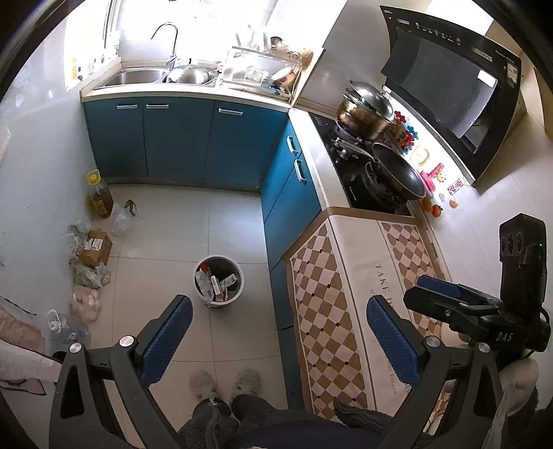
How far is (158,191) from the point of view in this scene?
1.334 metres

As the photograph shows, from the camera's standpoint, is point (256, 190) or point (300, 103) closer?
point (300, 103)

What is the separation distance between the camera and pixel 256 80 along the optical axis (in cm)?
90.2

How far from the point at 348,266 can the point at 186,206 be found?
46.39 inches

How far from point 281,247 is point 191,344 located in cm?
70.7

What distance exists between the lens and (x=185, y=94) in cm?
81.1

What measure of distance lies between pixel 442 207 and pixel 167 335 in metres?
1.052

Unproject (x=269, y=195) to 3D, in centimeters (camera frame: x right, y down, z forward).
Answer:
(-3.4, -23.0, 127.3)

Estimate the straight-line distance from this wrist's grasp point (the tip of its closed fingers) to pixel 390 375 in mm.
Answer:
547

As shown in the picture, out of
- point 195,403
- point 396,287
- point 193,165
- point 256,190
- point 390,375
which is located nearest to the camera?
point 390,375

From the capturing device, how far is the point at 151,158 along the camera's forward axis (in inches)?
43.57

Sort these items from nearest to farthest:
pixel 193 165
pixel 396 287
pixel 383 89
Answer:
pixel 396 287
pixel 383 89
pixel 193 165

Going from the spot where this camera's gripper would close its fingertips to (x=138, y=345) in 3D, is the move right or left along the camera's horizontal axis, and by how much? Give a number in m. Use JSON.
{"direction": "left", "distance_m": 0.056}

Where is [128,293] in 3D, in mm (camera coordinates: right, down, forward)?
(-829, 341, 933)

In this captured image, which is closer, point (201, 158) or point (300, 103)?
point (300, 103)

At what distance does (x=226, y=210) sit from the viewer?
1442 mm

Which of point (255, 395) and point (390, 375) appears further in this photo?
point (255, 395)

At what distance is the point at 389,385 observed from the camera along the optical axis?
38.7cm

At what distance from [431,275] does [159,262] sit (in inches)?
54.97

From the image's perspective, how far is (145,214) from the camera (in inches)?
47.71

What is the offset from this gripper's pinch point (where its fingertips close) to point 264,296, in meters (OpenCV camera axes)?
(-0.064, 0.344, 1.076)

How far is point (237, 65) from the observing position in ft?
2.695

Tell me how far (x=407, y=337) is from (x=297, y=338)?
2.376ft

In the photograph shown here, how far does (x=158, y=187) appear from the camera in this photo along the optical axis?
1348mm

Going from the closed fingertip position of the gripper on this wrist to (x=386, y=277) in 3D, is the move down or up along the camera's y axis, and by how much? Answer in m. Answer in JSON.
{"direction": "down", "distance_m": 0.107}

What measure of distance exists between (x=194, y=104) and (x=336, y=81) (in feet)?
2.546

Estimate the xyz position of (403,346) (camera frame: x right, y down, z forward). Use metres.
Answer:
(0.051, 0.045, 0.063)
